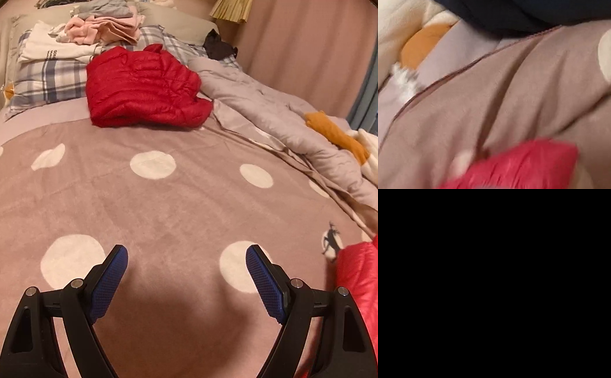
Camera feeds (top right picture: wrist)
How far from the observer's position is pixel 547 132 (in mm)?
161

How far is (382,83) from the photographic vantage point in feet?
1.08

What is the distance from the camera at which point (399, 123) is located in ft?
0.55

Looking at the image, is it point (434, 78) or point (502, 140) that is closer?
point (502, 140)

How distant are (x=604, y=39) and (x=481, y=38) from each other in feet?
0.38

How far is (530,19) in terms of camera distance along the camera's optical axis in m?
0.19

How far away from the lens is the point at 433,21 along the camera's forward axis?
29.1 centimetres

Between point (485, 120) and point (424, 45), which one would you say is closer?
point (485, 120)

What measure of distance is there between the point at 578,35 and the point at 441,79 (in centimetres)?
12.5

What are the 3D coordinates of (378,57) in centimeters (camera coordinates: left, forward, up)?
(18.2, 29.6, 6.8)

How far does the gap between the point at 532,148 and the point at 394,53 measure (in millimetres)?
272

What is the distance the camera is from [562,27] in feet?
0.61

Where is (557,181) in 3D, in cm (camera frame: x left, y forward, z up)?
(-4.0, 12.0, -5.3)

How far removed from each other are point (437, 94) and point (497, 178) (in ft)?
0.28

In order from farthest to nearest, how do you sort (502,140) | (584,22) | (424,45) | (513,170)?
1. (424,45)
2. (584,22)
3. (502,140)
4. (513,170)

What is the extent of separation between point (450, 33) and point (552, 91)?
145 millimetres

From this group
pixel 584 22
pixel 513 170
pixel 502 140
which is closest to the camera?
pixel 513 170

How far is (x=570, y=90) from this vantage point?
157 millimetres

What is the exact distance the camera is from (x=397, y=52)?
0.31 meters

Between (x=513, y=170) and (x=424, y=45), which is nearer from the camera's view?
(x=513, y=170)

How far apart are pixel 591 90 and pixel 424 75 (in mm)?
148

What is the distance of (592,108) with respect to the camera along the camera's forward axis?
181mm

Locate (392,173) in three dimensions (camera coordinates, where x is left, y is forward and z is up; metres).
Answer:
(0.091, 0.161, -0.065)
